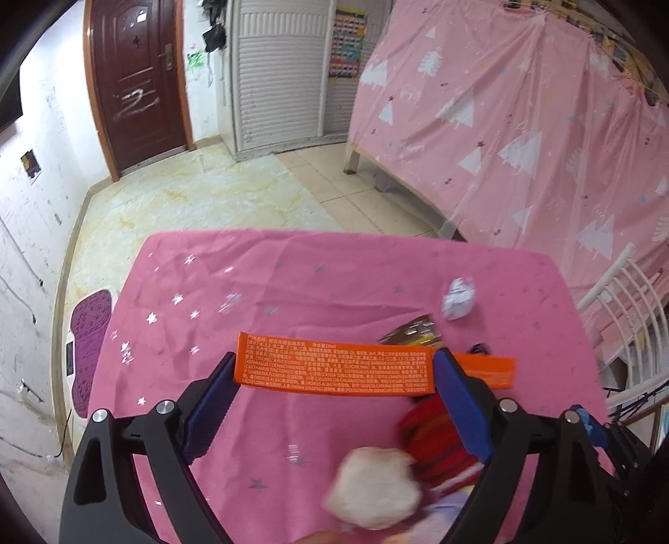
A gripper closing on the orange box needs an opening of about 23 millimetres.
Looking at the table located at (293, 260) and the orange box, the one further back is the table.
